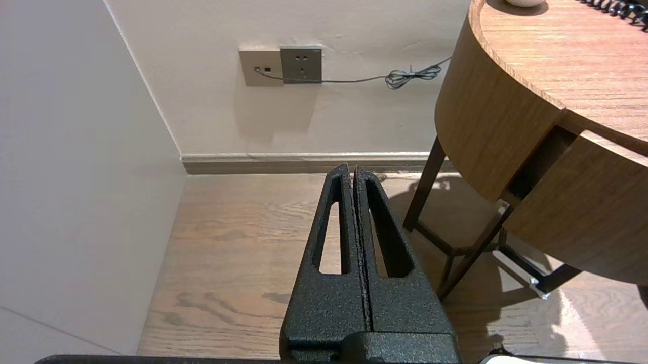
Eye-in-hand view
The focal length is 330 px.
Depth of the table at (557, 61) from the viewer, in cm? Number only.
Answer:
33.7
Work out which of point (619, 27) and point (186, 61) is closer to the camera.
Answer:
point (619, 27)
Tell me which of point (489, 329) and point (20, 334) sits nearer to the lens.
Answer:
point (20, 334)
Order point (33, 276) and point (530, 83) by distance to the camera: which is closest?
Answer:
point (530, 83)
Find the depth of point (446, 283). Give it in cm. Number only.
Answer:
68.6
